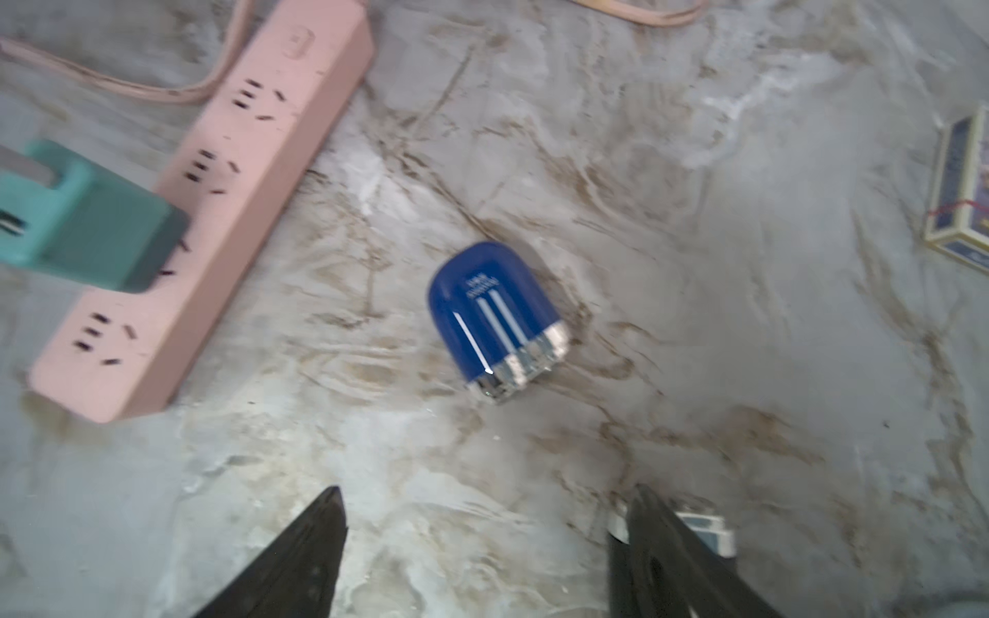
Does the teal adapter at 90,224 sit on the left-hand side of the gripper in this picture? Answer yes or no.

yes

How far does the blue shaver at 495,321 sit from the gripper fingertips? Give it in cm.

7.9 cm

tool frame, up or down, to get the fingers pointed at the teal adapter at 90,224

up

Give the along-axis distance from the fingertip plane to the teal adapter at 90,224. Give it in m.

0.062 m

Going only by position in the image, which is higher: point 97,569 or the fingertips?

the fingertips

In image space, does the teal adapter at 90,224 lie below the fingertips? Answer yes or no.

no

